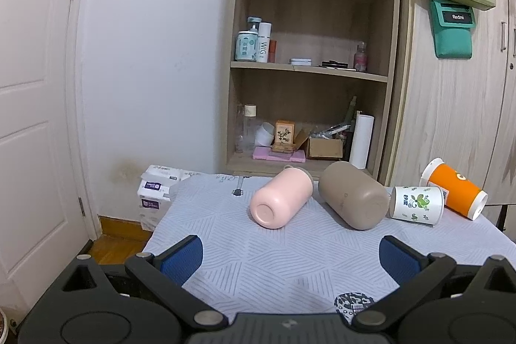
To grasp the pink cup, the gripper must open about 60 mm.
